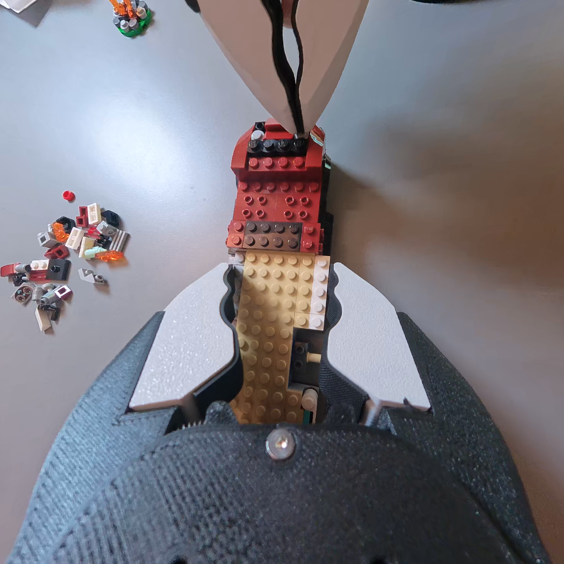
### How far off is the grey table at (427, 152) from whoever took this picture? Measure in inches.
5.7 in

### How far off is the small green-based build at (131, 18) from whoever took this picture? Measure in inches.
8.0 in

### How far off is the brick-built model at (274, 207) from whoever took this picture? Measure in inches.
5.2 in

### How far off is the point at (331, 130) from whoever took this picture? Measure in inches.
6.3 in

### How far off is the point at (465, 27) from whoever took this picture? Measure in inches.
6.0 in

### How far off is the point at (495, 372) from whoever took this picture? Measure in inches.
4.8 in

